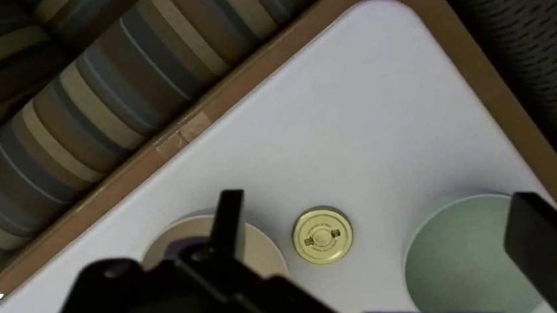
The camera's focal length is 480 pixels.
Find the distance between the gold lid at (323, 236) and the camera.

53.8 centimeters

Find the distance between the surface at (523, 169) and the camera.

51.5 centimeters

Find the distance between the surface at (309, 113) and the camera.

50.8 centimeters

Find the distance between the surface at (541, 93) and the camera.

57.0 centimeters

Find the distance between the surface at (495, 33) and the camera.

56.1 centimeters

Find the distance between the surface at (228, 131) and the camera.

51.8 centimeters

